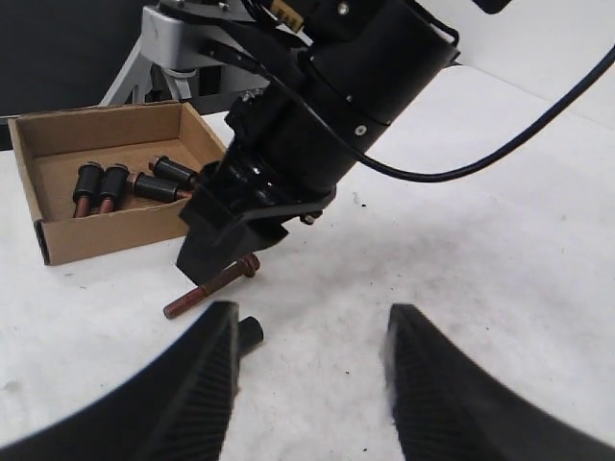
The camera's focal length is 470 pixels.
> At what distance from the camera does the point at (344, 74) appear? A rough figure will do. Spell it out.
twenty-one centimetres
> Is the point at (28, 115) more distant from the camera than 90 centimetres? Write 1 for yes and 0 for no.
0
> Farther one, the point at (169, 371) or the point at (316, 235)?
the point at (316, 235)
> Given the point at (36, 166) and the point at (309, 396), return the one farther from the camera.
the point at (36, 166)
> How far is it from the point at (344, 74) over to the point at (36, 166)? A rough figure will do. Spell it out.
thirty-three centimetres
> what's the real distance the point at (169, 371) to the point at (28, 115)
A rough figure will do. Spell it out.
forty-one centimetres
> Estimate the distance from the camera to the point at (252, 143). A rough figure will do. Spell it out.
twenty-three centimetres
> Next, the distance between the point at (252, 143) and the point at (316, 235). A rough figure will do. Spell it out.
eighteen centimetres
